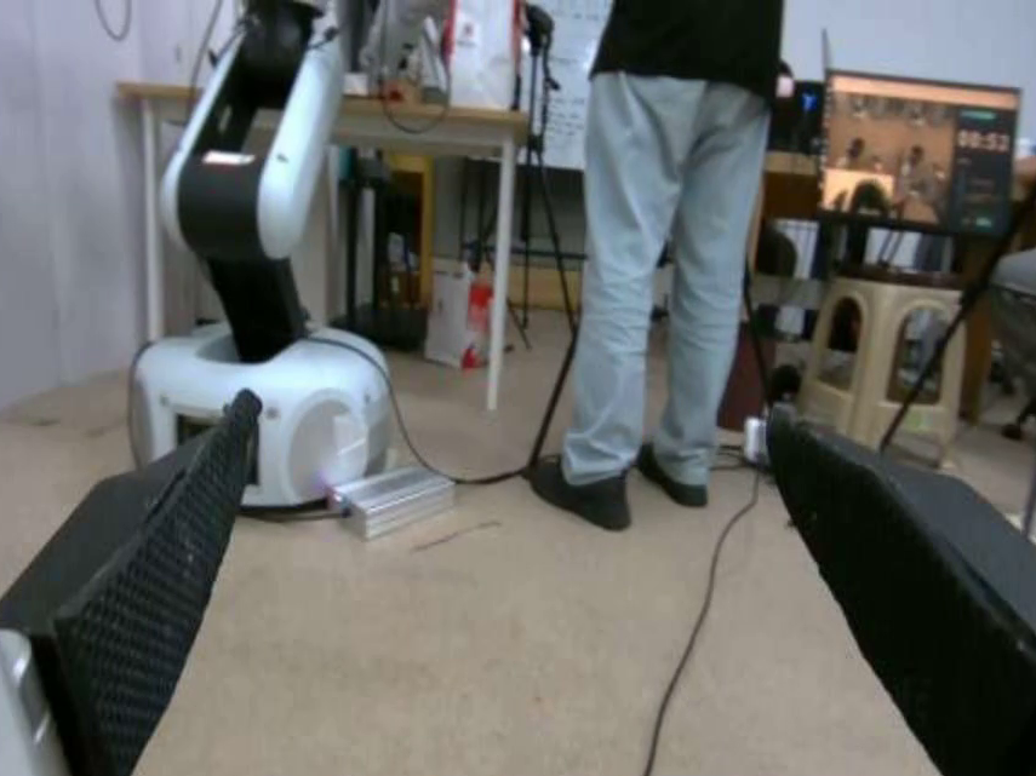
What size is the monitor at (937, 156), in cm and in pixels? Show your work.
Real size: about 51.3 cm
Opposite edges: (824, 145), (1012, 164)
Size in pixels = sqrt((1012 - 824)^2 + (164 - 145)^2) = 189 px
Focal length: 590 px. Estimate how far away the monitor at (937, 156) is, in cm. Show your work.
Distance from the camera = focal length * real size / size in pixels = 590 * 51.3 / 189 = 160.1 cm
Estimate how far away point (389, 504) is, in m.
1.15
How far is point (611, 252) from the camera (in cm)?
116.0
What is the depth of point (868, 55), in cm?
322.5
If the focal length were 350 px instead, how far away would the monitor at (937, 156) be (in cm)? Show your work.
Distance from the camera = focal length * real size / size in pixels = 350 * 51.3 / 189 = 95.0 cm
